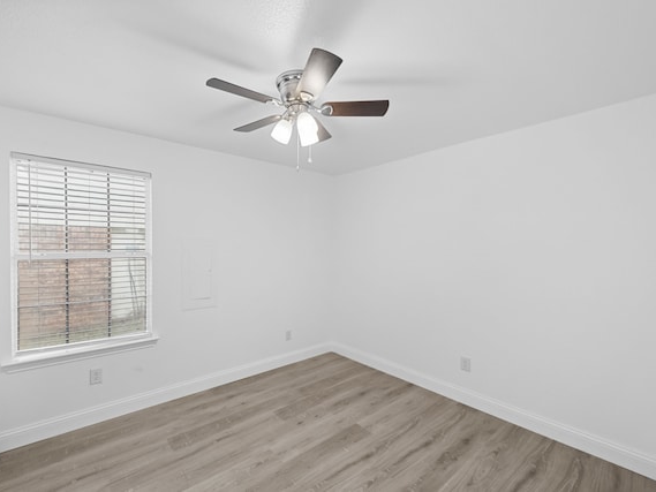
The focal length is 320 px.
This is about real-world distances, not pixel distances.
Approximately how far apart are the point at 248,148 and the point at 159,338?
200 centimetres

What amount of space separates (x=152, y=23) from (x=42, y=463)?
2770 millimetres

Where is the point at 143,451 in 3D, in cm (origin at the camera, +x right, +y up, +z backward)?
(-132, -147, -226)

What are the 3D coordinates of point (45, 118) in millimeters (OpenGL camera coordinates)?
(-2133, 966, -2346)

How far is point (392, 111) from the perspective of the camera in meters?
2.35

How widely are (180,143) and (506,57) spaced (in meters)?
2.68

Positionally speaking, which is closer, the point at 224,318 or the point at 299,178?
the point at 224,318

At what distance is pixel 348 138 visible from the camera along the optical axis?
2.91 m

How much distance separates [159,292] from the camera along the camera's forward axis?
115 inches

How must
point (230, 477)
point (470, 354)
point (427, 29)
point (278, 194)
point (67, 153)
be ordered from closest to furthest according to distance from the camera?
1. point (427, 29)
2. point (230, 477)
3. point (67, 153)
4. point (470, 354)
5. point (278, 194)

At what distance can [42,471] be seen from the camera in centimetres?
200

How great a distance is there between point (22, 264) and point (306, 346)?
293cm

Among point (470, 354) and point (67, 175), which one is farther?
point (470, 354)

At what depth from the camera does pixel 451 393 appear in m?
3.15

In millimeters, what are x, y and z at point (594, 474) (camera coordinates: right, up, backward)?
(1728, -1485, -2178)

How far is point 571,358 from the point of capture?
8.17 feet

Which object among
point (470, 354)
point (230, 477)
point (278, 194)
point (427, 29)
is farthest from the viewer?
point (278, 194)

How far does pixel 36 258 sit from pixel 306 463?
8.14ft

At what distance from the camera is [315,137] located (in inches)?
72.8

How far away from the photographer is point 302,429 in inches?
102

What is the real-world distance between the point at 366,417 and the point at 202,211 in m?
2.45

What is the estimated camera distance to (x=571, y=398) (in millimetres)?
2486

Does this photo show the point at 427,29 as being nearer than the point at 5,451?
Yes
